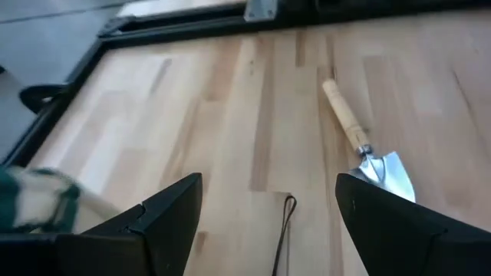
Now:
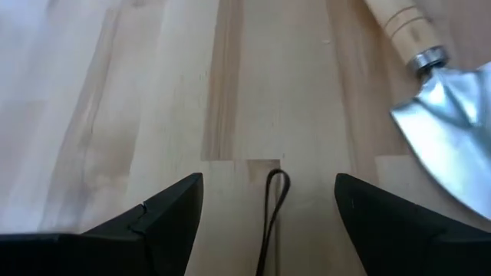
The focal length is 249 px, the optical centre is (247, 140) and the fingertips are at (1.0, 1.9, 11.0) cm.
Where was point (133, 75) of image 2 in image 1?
[207, 140]
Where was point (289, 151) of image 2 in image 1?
[297, 188]
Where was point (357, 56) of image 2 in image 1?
[332, 144]
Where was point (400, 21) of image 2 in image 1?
[351, 130]
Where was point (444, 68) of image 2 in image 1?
[370, 154]
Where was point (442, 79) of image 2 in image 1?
[369, 159]
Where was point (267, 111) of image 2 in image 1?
[285, 167]
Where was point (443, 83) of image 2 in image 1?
[370, 161]
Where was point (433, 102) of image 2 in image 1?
[365, 170]
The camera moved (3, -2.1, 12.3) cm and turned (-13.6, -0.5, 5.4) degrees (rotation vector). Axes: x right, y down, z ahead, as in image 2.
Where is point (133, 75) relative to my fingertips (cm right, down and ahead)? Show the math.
In image 1: (207, 140)
Lens distortion: small
Without the rotation = (207, 140) rotated by (13.6, 0.5, -5.4) degrees = (206, 84)
Shift in x = 206 - 133 = 73 px
Pixels from centre = 206 - 247 = -41 px
Depth = (focal length · move right - pixels from centre · move ahead) / shift = (249 · 3 - (-41) · 12.3) / 73 = (747 - (-504.3)) / 73 = 1251.3 / 73 = 17.1 cm
Right of the camera = (x - centre x) · depth / focal length = (133 - 247) · 17.1 / 249 = -7.8 cm
Down from the camera = (y - centre y) · depth / focal length = (75 - 140) · 17.1 / 249 = -4.5 cm
Offset = (right, down, depth) - fingertips = (-7.8, -4.5, 17.1) - (1.0, 1.9, 11.0) = (-8.8, -6.4, 6.1) cm
Between the fingers? no
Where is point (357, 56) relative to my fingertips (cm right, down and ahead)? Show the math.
In image 1: (332, 144)
Lens distortion: small
Without the rotation = (332, 144) rotated by (13.6, 0.5, -5.4) degrees = (334, 75)
Shift in x = 334 - 357 = -23 px
Pixels from centre = 334 - 247 = 87 px
Depth = (focal length · move right - pixels from centre · move ahead) / shift = (249 · 3 - 87 · 12.3) / (-23) = (747 - 1070.1) / (-23) = -323.1 / (-23) = 14.0 cm
Right of the camera = (x - centre x) · depth / focal length = (357 - 247) · 14.0 / 249 = 6.2 cm
Down from the camera = (y - centre y) · depth / focal length = (56 - 140) · 14.0 / 249 = -4.7 cm
Offset = (right, down, depth) - fingertips = (6.2, -4.7, 14.0) - (1.0, 1.9, 11.0) = (5.2, -6.6, 3.0) cm
Between the fingers? no
